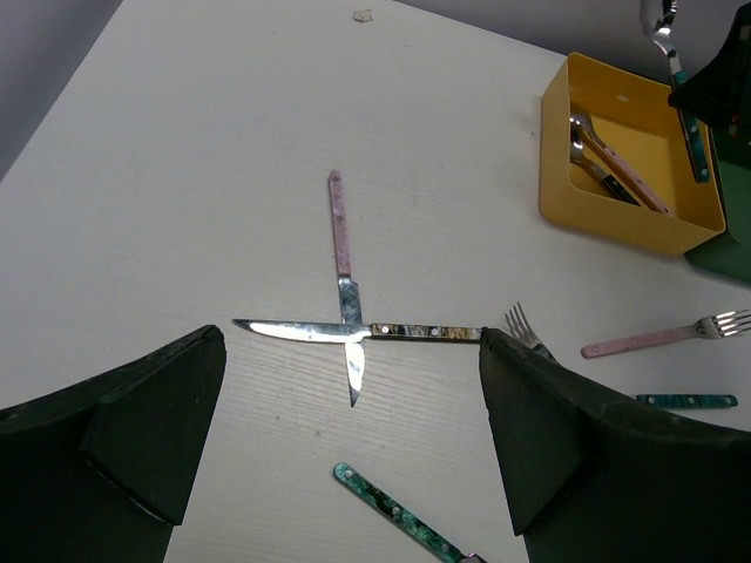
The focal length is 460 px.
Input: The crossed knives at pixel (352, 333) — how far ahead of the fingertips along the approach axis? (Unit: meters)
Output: about 0.145 meters
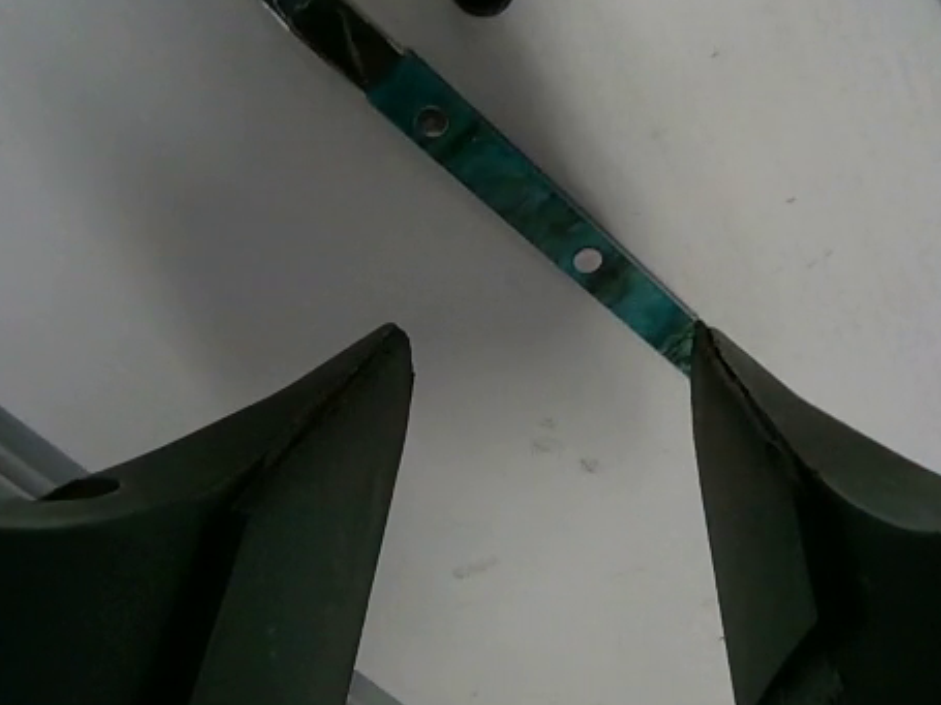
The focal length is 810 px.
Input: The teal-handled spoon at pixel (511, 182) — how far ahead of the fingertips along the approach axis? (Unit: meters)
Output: about 0.037 meters
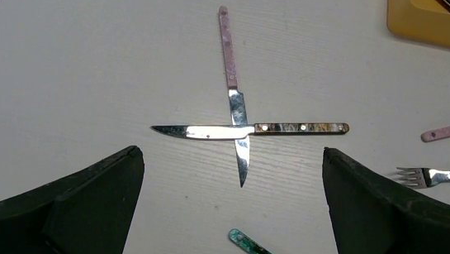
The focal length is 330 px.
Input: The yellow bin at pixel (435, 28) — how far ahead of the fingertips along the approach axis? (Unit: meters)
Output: about 0.278 meters
